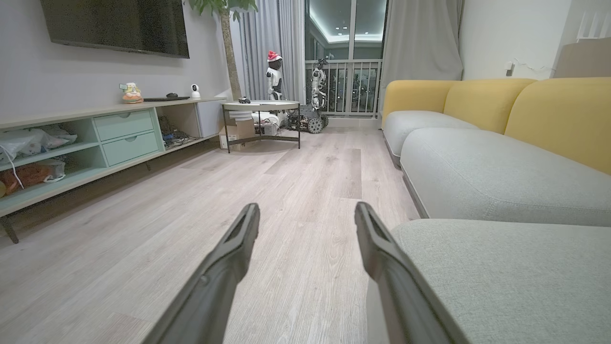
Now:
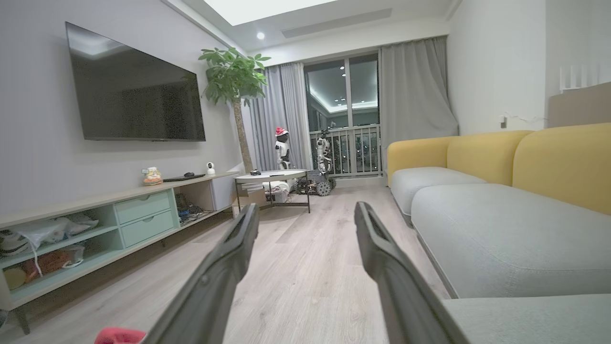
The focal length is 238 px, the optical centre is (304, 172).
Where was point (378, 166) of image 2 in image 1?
[374, 107]
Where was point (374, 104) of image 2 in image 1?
[379, 37]
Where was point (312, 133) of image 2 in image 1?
[308, 62]
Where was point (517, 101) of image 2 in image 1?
[529, 47]
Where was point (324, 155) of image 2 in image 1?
[319, 88]
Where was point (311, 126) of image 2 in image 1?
[308, 55]
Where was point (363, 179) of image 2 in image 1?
[357, 120]
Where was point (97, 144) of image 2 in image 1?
[66, 50]
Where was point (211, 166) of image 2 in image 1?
[195, 89]
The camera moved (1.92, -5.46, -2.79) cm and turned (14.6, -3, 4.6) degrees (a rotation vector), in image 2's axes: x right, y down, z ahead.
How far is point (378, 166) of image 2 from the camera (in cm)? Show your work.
Same point in image 1: (374, 107)
Lens distortion: small
Corrected for the turn = (374, 107) rotated by (-14.6, 3, -4.6) degrees = (382, 163)
Parallax in x = 382 - 378 = 4 px, too small to triangulate
Estimated depth ~ 402.9 cm
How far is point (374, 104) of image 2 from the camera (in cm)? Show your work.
Same point in image 1: (379, 37)
Lens distortion: small
Corrected for the turn = (379, 37) rotated by (-14.6, 3, -4.6) degrees = (377, 102)
Parallax in x = 377 - 374 = 3 px, too small to triangulate
Estimated depth ~ 399.1 cm
